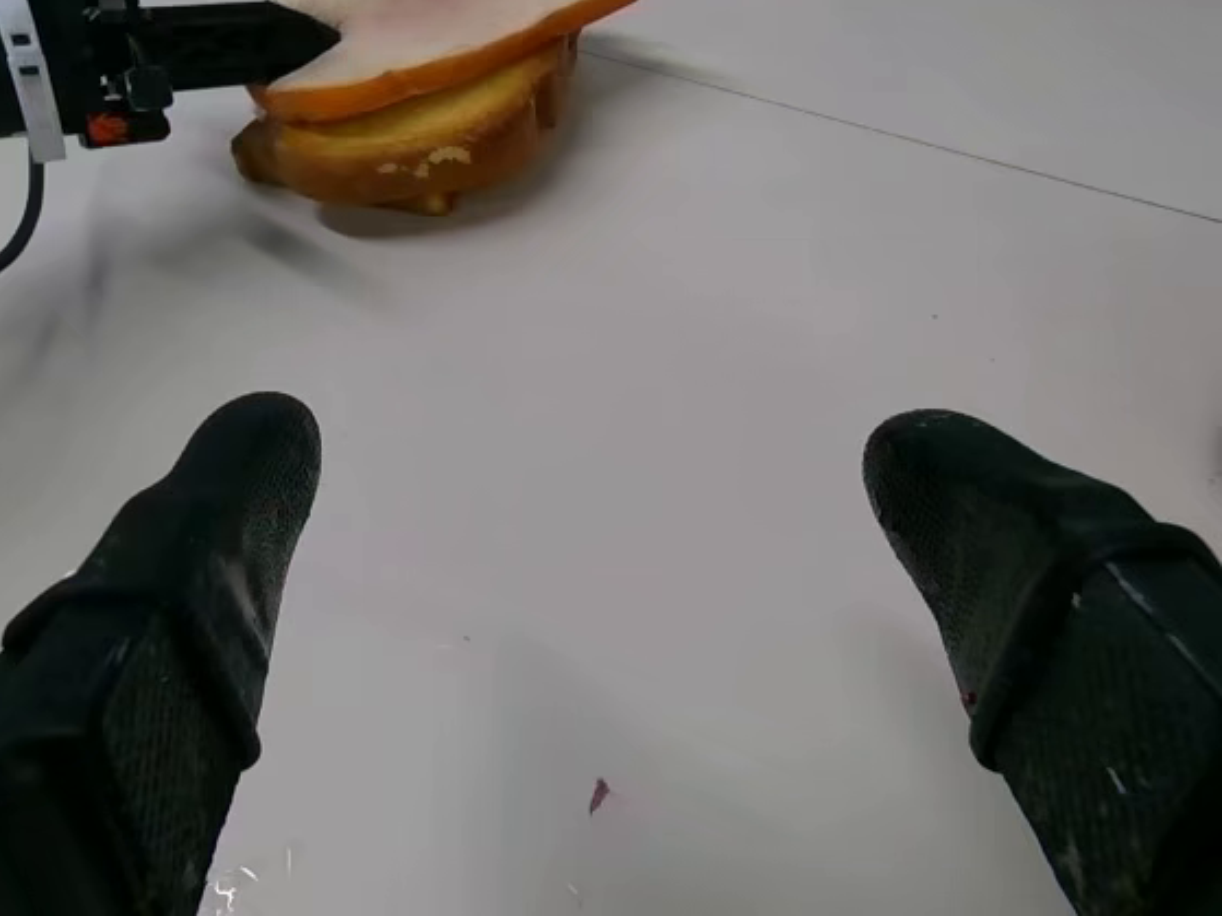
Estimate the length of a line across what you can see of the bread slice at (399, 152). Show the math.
Actual size ≈ 10.6 cm
Edge pixels: (279, 183), (563, 110)
Apparent size = √((563 - 279)² + (183 - 110)²) = 293 px
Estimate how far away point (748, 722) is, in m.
0.171
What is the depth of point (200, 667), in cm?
6.9
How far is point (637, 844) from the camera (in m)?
0.160
